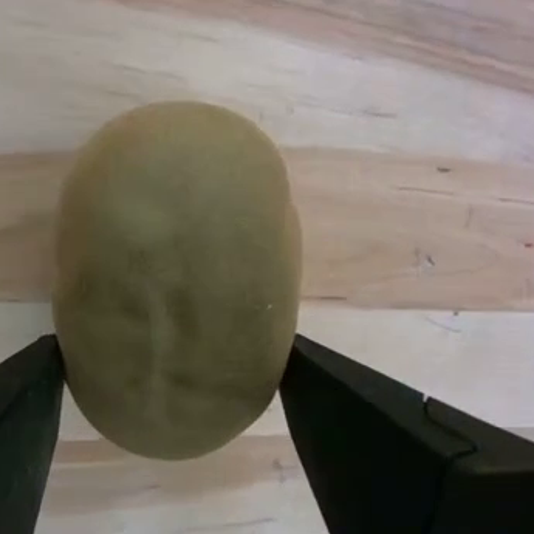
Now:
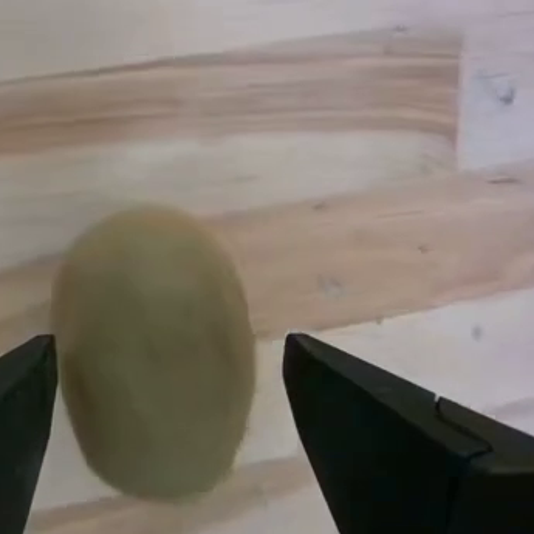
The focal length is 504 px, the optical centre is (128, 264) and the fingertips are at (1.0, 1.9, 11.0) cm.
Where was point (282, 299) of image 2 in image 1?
[369, 264]
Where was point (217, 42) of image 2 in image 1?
out of view
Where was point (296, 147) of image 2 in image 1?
[442, 92]
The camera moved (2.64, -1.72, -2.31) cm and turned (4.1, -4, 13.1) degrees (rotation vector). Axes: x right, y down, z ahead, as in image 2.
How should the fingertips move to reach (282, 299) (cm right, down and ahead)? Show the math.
Same point in image 1: (369, 264)
Lens distortion: small
Corrected for the turn = (369, 264) rotated by (-4.1, 4, -13.1) degrees = (411, 240)
Shift in x = 411 - 282 = 129 px
Pixels from centre = 411 - 128 = 283 px
Depth = (focal length × move right - pixels from centre × move ahead) / shift = (504 × 2.64 - 283 × (-2.31)) / 129 = (1330.56 - (-653.73)) / 129 = 1984.29 / 129 = 15.4 cm
Right of the camera = (x - centre x) × depth / focal length = (282 - 128) × 15.4 / 504 = 4.7 cm
Down from the camera = (y - centre y) × depth / focal length = (299 - 264) × 15.4 / 504 = 1.1 cm
From the fingertips = (right, down, depth) - fingertips = (4.7, 1.1, 15.4) - (1.0, 1.9, 11.0) = (3.7, -0.8, 4.4) cm
Between the fingers? no
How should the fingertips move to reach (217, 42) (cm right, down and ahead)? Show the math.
Same point in image 1: out of view, so can't triangulate
Depth ≈ 13.0 cm
Right of the camera = (x - centre x) × depth / focal length = (217 - 128) × 13.0 / 504 = 2.3 cm
Down from the camera = (y - centre y) × depth / focal length = (42 - 264) × 13.0 / 504 = -5.7 cm
From the fingertips = (right, down, depth) - fingertips = (2.3, -5.7, 13.0) - (1.0, 1.9, 11.0) = (1.3, -7.6, 2.0) cm
Between the fingers? no
